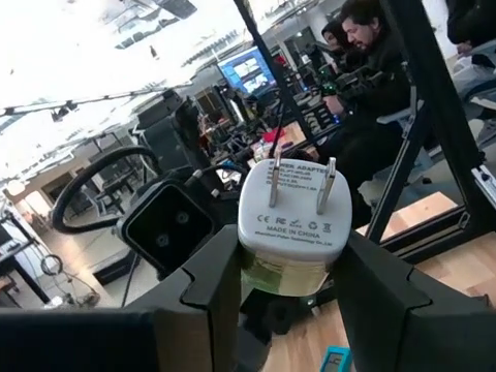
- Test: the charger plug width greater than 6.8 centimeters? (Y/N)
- N
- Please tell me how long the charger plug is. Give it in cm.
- roughly 4.3 centimeters
